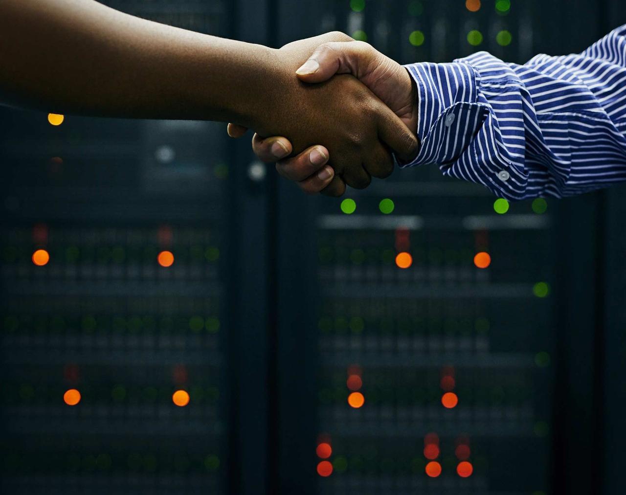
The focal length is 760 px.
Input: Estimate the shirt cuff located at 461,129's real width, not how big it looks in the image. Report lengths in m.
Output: 0.085 m
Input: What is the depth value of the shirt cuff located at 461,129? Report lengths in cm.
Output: 61.4 cm
